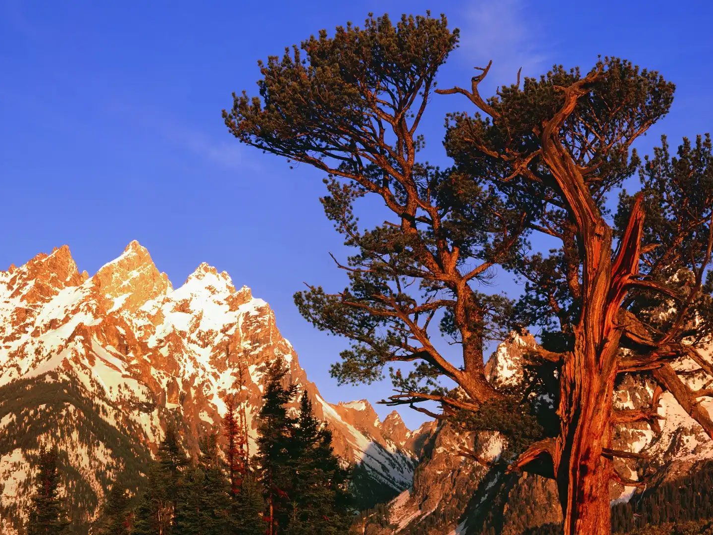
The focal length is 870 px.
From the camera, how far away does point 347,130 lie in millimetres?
22905

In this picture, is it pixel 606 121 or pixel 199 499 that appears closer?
pixel 606 121

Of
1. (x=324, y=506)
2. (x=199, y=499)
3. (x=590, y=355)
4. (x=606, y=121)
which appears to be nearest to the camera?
(x=590, y=355)

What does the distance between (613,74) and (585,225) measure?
4.75 m

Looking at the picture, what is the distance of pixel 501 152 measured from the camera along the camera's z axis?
2259 cm

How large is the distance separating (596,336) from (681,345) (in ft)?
6.48

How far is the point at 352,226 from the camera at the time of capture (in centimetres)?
2244

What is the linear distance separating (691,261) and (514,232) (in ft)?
14.8

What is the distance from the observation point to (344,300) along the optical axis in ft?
71.8

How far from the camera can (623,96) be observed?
75.9 ft

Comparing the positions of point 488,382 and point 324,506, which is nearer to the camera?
point 488,382

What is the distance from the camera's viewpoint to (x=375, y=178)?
77.0 ft

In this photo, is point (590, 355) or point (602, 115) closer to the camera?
point (590, 355)

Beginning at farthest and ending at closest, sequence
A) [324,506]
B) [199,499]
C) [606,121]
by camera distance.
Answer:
[199,499] → [324,506] → [606,121]

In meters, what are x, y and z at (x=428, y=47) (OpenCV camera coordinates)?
(1.81, -5.51, 21.84)

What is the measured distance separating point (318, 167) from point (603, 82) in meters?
7.89

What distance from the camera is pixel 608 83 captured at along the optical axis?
75.2 ft

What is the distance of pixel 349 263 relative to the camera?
71.9 ft

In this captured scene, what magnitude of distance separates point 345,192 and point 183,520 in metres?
52.6

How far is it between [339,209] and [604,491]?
937 centimetres

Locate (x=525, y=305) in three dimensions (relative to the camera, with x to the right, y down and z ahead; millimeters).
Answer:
(4554, 1036, 23534)

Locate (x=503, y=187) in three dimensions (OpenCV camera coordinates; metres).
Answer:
(3.90, -2.14, 23.13)

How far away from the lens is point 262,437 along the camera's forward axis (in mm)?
56757
